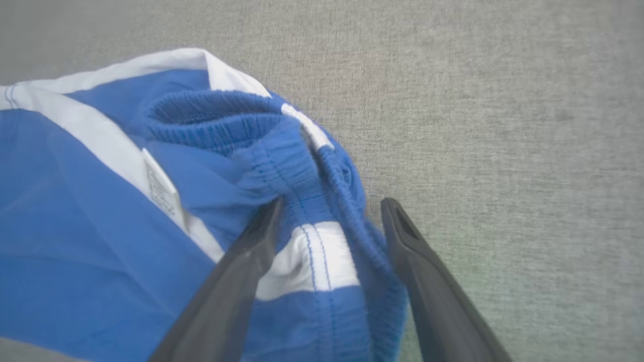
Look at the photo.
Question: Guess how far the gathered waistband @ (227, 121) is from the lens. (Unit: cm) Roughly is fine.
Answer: 10 centimetres.

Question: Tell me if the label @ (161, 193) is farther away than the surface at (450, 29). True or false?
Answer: False.

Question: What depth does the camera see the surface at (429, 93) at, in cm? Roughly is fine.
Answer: 12 centimetres.

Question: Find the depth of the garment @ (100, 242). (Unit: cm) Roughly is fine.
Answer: 11 centimetres.

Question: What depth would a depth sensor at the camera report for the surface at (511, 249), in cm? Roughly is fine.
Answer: 10 centimetres.

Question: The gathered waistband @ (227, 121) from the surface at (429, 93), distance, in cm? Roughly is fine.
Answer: 9 centimetres.

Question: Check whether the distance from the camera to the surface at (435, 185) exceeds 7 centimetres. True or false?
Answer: True.

